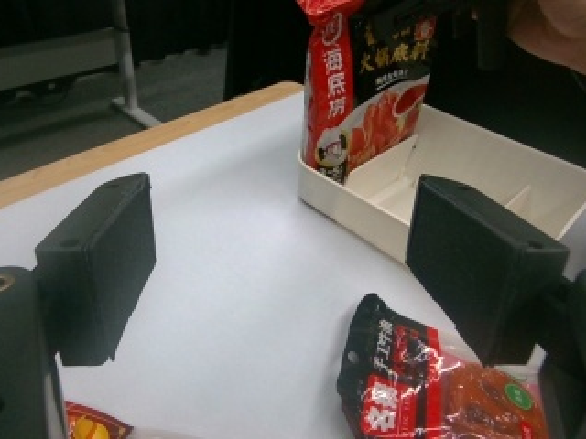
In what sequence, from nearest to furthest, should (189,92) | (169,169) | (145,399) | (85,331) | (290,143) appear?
(85,331) < (145,399) < (169,169) < (290,143) < (189,92)

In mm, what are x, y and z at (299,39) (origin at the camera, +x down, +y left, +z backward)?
(-672, -21, -1484)

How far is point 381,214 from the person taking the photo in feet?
1.158

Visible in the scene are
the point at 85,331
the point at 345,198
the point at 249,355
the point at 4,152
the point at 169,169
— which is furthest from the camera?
the point at 4,152

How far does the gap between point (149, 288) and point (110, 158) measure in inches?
8.78

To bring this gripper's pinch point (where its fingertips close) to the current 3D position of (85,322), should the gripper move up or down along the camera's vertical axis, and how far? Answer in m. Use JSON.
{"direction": "down", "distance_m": 0.024}

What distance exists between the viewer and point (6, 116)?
1731 millimetres

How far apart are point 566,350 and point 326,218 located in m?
0.345

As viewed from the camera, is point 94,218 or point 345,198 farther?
point 345,198

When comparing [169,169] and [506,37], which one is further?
[169,169]

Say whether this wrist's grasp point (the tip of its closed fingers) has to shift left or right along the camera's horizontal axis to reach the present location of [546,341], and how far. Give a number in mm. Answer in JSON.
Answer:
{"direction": "right", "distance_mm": 52}

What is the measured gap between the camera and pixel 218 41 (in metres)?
2.654

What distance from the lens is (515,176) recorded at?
399mm

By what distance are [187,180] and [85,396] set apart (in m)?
0.249

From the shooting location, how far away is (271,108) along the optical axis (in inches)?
23.81

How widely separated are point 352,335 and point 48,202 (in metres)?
0.316

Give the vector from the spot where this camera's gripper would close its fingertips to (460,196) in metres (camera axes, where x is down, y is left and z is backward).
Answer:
(-0.001, -0.043, 0.013)

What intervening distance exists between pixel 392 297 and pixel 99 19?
7.282ft

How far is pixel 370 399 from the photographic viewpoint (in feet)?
0.863

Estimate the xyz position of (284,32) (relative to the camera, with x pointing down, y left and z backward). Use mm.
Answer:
(-697, 33, -1474)

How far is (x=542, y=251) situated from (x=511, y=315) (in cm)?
1.4

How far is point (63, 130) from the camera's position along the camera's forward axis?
169.6 cm

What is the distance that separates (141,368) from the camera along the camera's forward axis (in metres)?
0.263

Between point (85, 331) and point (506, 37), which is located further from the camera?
point (506, 37)

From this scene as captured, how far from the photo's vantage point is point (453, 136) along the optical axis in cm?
42.4

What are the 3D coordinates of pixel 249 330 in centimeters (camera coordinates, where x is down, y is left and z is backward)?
(8.4, 3.3, -30.0)

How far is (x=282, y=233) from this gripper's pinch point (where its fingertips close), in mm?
283
